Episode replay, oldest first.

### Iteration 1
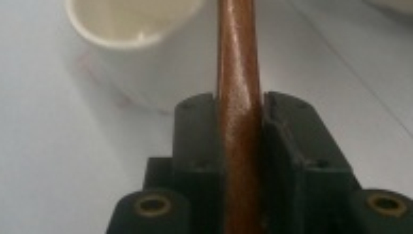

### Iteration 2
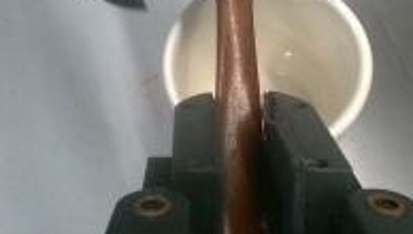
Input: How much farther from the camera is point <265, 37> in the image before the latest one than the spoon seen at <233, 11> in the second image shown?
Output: 137mm.
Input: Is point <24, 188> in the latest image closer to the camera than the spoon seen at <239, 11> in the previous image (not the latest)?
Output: No.
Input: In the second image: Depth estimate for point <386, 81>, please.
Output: 208mm.
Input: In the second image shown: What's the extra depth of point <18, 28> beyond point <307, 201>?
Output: 161mm.
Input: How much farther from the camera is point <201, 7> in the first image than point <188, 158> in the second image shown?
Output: 100mm.
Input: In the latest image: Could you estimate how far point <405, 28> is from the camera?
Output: 216mm.
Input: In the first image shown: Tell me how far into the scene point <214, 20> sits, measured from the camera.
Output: 189mm.
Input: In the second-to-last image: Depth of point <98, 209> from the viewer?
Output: 224mm.
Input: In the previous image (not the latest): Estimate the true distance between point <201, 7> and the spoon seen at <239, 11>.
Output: 69mm.
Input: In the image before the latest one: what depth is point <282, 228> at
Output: 81mm.
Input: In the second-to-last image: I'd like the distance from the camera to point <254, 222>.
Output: 89mm.
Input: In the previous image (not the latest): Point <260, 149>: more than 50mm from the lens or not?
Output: Yes.
